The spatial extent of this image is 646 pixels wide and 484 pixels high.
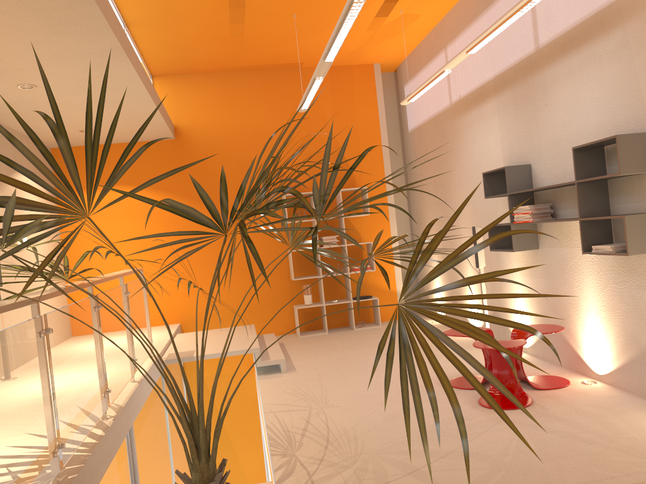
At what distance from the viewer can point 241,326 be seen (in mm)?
7325

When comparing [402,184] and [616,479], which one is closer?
[616,479]

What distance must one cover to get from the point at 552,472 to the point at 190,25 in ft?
18.2

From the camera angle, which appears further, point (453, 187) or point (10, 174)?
point (453, 187)

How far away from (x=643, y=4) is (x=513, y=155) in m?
1.98

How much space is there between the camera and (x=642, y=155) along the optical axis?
3644 millimetres

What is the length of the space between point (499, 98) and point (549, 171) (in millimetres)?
1113

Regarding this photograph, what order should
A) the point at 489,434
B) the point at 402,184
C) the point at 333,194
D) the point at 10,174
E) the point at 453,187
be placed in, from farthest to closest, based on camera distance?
the point at 402,184 → the point at 453,187 → the point at 10,174 → the point at 489,434 → the point at 333,194

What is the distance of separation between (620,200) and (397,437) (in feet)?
7.59

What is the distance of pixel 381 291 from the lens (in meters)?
8.36

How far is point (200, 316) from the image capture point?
7.95 metres

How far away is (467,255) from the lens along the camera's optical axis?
2072 mm

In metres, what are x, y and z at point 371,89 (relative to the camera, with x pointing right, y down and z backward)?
(0.73, -2.28, -8.34)

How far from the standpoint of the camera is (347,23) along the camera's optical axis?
150 inches

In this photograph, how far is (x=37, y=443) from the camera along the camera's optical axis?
7.80 ft

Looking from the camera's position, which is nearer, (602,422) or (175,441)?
(602,422)

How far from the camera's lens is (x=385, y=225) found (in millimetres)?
8366

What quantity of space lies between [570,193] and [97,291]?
613 cm

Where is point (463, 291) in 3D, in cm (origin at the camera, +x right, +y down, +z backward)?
(177, 62, -700)

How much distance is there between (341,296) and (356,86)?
313 centimetres

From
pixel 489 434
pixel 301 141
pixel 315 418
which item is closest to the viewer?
pixel 489 434

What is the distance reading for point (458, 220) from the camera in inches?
273

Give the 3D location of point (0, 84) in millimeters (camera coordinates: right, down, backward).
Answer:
(-2738, -1341, -4746)
